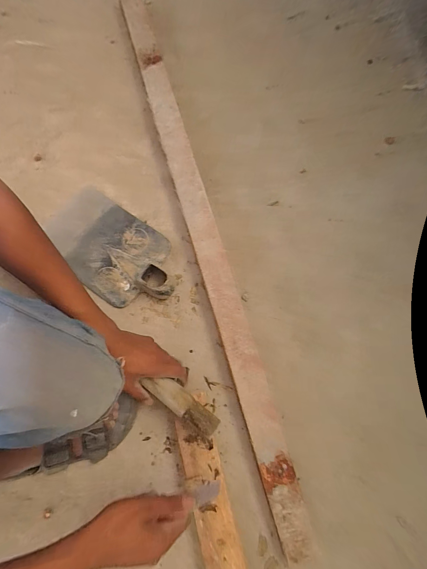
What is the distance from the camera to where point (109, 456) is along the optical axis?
44.0 centimetres

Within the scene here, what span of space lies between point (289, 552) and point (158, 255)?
1.774 feet

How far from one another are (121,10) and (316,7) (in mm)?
499

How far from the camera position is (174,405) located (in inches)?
15.72

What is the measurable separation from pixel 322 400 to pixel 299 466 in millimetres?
121

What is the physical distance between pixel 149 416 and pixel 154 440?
0.138ft

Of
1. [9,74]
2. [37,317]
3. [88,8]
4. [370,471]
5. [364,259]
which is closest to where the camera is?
[37,317]

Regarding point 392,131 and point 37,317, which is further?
point 392,131

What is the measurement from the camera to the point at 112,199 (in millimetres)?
570

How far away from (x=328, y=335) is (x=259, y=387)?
0.178 m

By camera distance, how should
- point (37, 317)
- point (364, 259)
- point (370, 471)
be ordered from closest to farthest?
point (37, 317)
point (370, 471)
point (364, 259)

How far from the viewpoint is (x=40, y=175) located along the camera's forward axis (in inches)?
22.80

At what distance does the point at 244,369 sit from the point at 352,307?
0.253m

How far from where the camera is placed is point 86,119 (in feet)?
2.085

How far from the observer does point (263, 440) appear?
1.417 feet

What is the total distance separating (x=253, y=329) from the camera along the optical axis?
521mm

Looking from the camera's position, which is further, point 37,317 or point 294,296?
point 294,296

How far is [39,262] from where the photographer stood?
0.315 m

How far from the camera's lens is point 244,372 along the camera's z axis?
1.496ft

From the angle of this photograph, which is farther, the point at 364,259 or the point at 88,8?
the point at 88,8

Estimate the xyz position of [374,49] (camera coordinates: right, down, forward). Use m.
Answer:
(0.396, -0.580, 0.720)

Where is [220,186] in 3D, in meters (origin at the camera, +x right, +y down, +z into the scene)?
(0.013, -0.212, 0.606)

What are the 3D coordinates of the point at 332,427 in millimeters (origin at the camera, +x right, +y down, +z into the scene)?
(219, 264, 489)
